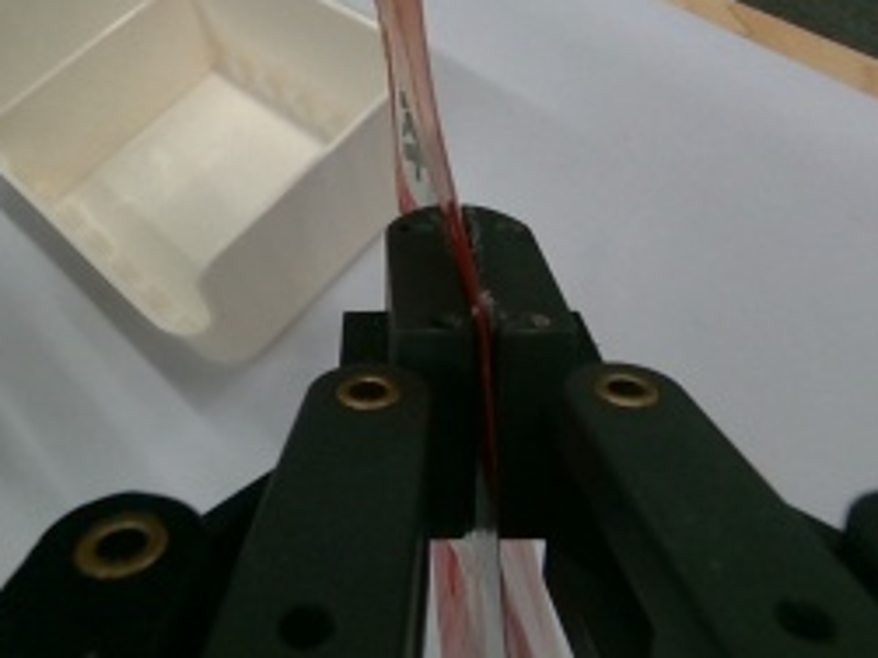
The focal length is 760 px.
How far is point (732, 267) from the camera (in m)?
0.326
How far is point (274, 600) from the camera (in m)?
0.050
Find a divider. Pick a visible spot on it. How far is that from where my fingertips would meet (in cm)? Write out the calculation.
Where the fingertips would meet: pixel (468, 292), depth ≈ 11.2 cm
Divider: pixel (96, 68), depth ≈ 38.0 cm
Ahead = object depth - fingertip depth = 38.0 - 11.2 = 26.8 cm
Right of the fingertips ≈ -16.5 cm
Down from the fingertips ≈ -9.7 cm
Distance = √(ahead² + right² + down²) = √(26.8² + (-16.5)² + (-9.7)²) = 32.9 cm
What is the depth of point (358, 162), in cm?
29.9
